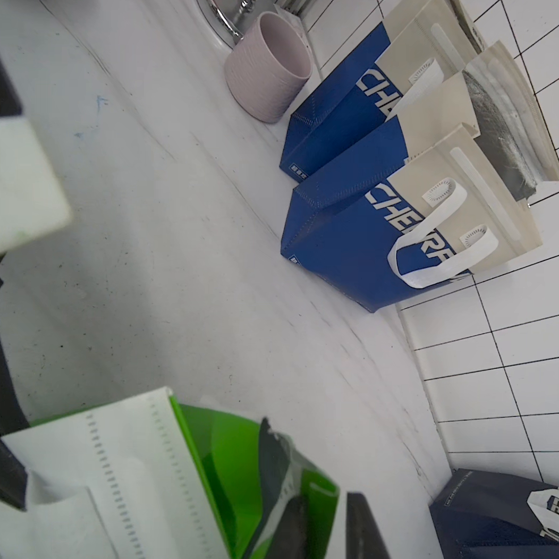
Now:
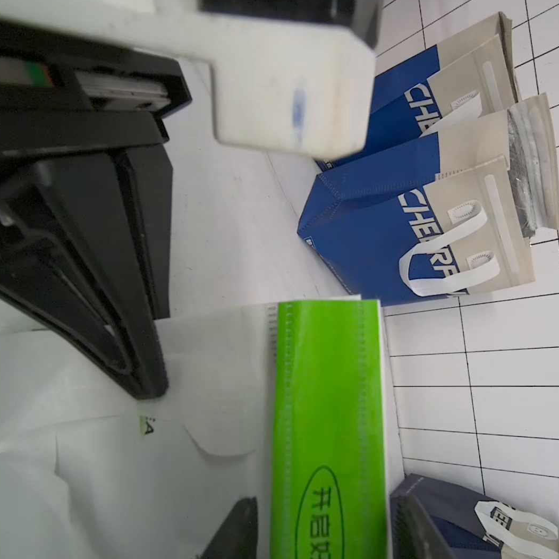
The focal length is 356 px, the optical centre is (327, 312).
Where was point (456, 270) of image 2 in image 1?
[452, 252]
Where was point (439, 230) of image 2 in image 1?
[419, 217]
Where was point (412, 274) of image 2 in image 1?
[402, 269]
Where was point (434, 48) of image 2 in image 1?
[381, 25]
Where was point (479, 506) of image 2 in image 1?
[532, 497]
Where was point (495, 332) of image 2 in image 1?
[519, 305]
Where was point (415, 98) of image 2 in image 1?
[369, 85]
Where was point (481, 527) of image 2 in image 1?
[536, 521]
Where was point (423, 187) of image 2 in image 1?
[387, 179]
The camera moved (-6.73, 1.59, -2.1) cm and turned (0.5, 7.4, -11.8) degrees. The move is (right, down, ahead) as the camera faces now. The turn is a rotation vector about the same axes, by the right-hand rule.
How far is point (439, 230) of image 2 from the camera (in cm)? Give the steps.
In image 1: (419, 217)
Lens distortion: small, but non-square pixels can throw off triangulation
Estimated depth ~ 43.5 cm
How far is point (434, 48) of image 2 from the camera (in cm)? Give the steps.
In image 1: (381, 25)
Lens distortion: small, but non-square pixels can throw off triangulation
Estimated depth ~ 47.4 cm
